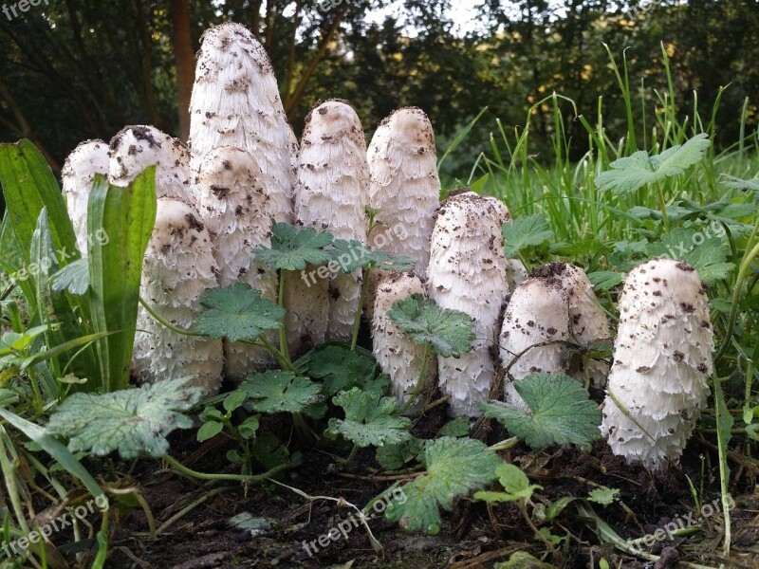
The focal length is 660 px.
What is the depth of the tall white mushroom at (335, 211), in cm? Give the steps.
Opposite edges: (330, 100), (330, 338)
Real span: about 11.3 cm
Span in pixels = 338 - 100 = 238 px
Distance from the camera = focal length * real span / span in pixels = 660 * 11.3 / 238 = 31.3 cm
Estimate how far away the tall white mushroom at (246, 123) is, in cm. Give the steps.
Opposite edges: (213, 26), (290, 222)
Real span: about 9.8 cm
Span in pixels = sqrt((290 - 213)^2 + (222 - 26)^2) = 211 px
Distance from the camera = focal length * real span / span in pixels = 660 * 9.8 / 211 = 30.7 cm
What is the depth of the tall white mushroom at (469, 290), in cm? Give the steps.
Opposite edges: (469, 191), (469, 417)
Real span: about 10.2 cm
Span in pixels = 417 - 191 = 226 px
Distance from the camera = focal length * real span / span in pixels = 660 * 10.2 / 226 = 29.8 cm
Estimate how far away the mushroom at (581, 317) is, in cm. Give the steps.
Opposite edges: (549, 262), (602, 388)
Real span: about 6.2 cm
Span in pixels = sqrt((602 - 549)^2 + (388 - 262)^2) = 137 px
Distance from the camera = focal length * real span / span in pixels = 660 * 6.2 / 137 = 29.9 cm
